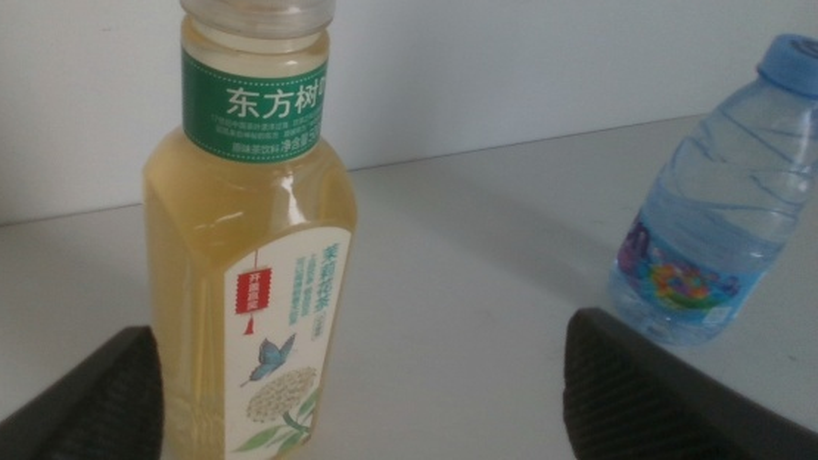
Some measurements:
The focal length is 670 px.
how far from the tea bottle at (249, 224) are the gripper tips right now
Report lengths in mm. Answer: About 91 millimetres
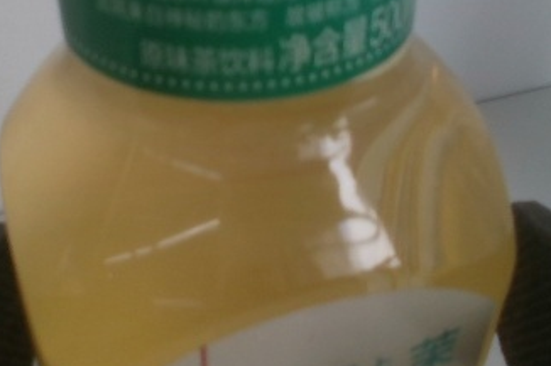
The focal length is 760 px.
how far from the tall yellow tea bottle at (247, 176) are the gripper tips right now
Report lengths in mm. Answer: About 181 millimetres
